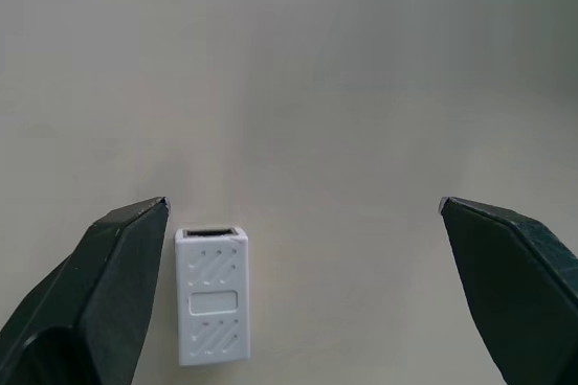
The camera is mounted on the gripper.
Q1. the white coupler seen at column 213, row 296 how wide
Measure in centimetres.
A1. 2.0 centimetres

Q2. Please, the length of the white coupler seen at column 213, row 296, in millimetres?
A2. 38 millimetres

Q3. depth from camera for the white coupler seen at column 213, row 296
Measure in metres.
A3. 0.118 metres

